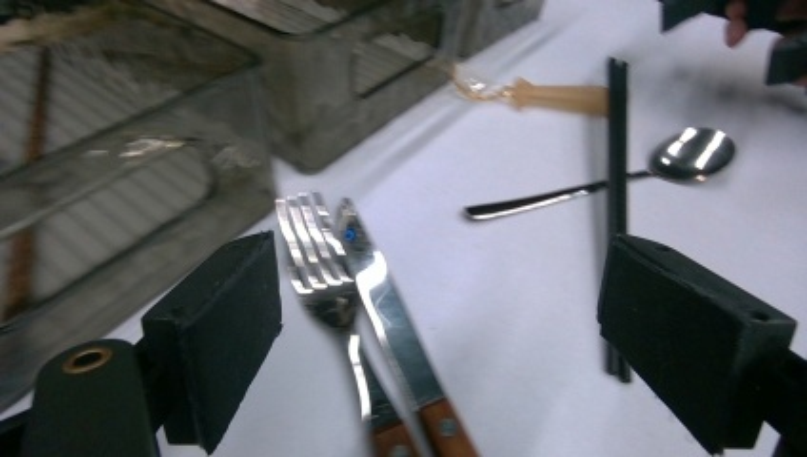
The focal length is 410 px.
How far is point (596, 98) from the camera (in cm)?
28.6
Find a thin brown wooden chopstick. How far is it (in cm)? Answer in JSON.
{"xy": [23, 250], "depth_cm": 17.8}
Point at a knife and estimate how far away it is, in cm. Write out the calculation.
Location: (408, 358)
Edge pixels: (379, 342), (412, 327)
Span in pixels = √((412 - 379)² + (342 - 327)²) = 36 px
Real span ≈ 1.5 cm
Distance from the camera = focal length · real span / span in pixels = 410 · 1.5 / 36 = 17.1 cm
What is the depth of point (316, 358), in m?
0.161
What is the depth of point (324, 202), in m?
0.212
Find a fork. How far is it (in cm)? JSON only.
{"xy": [324, 284], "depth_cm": 17.9}
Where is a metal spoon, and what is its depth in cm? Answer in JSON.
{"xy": [695, 153], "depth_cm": 25.1}
